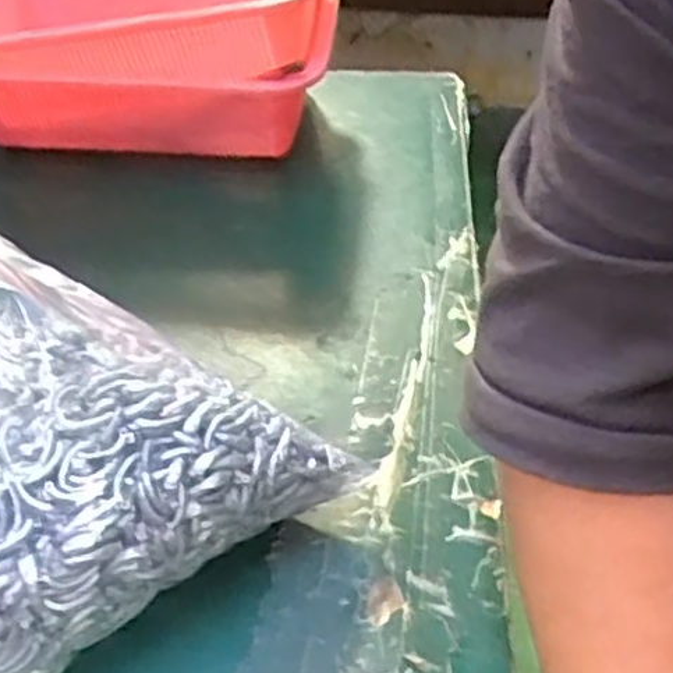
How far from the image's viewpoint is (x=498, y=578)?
0.370 meters

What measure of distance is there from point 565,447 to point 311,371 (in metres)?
0.210

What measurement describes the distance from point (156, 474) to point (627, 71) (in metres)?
0.198

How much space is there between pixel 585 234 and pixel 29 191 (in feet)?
1.443

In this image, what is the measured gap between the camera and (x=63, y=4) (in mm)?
703

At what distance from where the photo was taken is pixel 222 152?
63.3 centimetres

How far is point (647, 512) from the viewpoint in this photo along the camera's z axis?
0.272 meters

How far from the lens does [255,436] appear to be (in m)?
0.346

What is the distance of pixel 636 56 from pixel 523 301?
86mm

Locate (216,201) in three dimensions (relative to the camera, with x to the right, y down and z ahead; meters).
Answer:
(-0.078, -0.088, 0.599)

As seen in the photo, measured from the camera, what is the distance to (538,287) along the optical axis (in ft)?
0.901

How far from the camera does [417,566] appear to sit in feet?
1.230

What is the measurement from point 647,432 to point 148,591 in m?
0.179

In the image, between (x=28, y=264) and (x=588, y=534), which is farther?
(x=28, y=264)

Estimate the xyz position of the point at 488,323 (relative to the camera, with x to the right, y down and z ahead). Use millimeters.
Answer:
(49, -4, 295)

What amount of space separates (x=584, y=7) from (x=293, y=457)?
196mm

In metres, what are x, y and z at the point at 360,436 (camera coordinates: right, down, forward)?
(0.011, 0.046, 0.428)

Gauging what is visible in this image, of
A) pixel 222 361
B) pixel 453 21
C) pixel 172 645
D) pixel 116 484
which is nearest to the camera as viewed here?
pixel 116 484

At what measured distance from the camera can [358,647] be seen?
1.135 ft

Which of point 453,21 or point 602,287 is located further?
point 453,21

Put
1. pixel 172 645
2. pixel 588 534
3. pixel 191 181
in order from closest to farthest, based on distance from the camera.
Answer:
pixel 588 534 → pixel 172 645 → pixel 191 181

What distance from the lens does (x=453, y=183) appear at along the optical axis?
61.7cm
